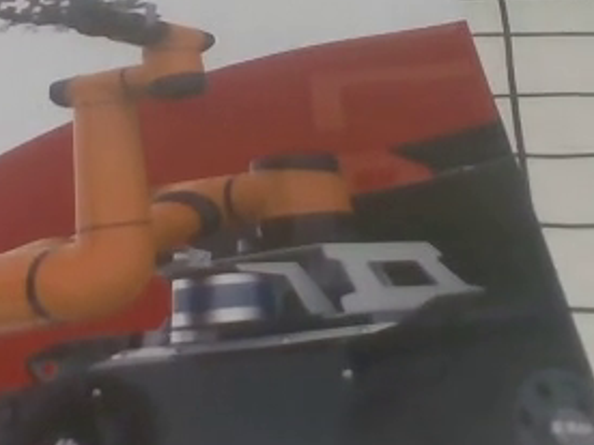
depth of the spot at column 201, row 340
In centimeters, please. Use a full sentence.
The camera sees the spot at column 201, row 340 at a depth of 26.6 cm.
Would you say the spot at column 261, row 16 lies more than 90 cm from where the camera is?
no
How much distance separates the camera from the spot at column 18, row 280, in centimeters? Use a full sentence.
From the viewpoint of this photo, the spot at column 18, row 280 is 28.5 cm away.
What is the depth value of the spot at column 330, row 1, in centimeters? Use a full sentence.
In camera coordinates, the spot at column 330, row 1 has a depth of 38.7 cm.
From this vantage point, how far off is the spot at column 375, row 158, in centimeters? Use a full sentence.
Measured from the camera, the spot at column 375, row 158 is 31.7 cm away.
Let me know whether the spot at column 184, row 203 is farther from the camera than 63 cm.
no
